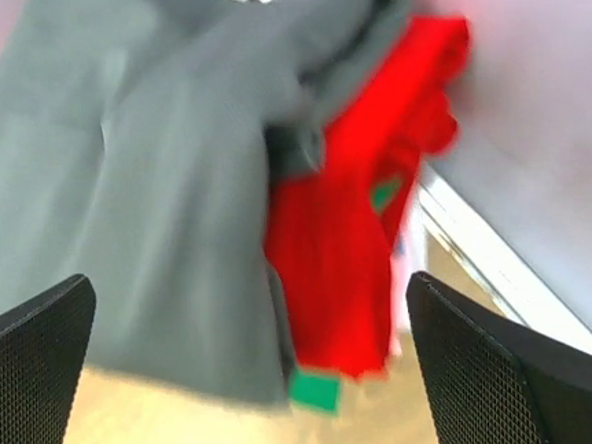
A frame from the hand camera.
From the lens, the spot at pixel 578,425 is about 7.2 cm away.
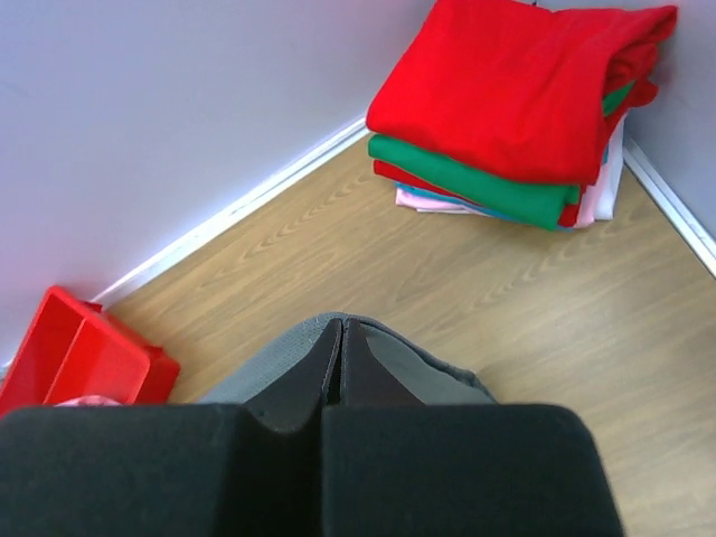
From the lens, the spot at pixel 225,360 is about 65.7 cm away.
